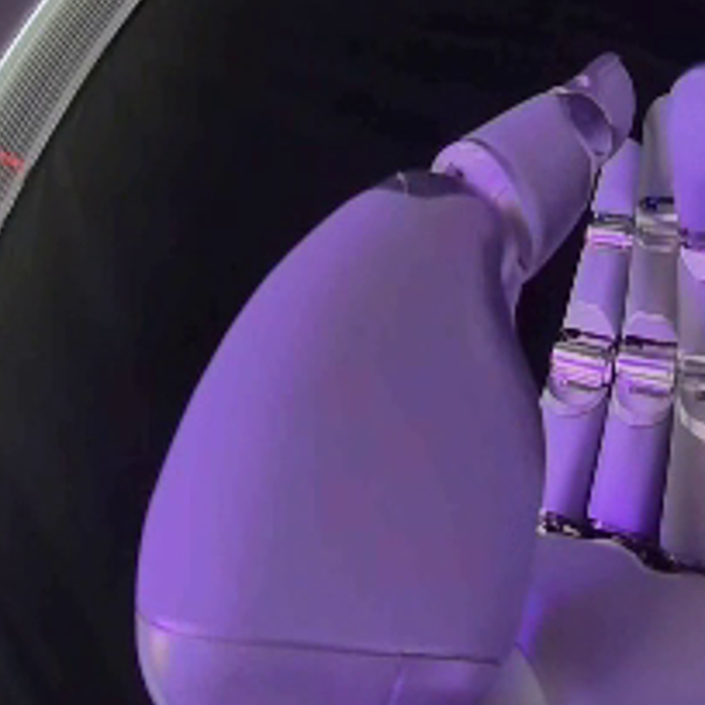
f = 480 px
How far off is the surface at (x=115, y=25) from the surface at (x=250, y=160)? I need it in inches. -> 30.4 inches
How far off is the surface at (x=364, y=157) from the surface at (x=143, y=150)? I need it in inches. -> 21.5 inches
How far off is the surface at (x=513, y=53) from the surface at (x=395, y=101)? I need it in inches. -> 8.8 inches
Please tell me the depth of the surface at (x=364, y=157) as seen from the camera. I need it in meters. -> 0.767 meters
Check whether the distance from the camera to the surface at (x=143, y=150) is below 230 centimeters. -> Yes
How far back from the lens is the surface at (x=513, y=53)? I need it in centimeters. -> 72.0 centimeters
